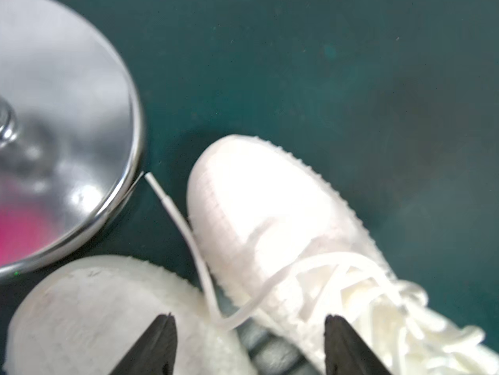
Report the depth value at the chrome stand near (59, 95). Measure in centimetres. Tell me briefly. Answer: Close to 13.6 cm.
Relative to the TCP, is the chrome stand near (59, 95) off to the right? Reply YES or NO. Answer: NO
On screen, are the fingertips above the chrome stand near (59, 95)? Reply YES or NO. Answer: NO.
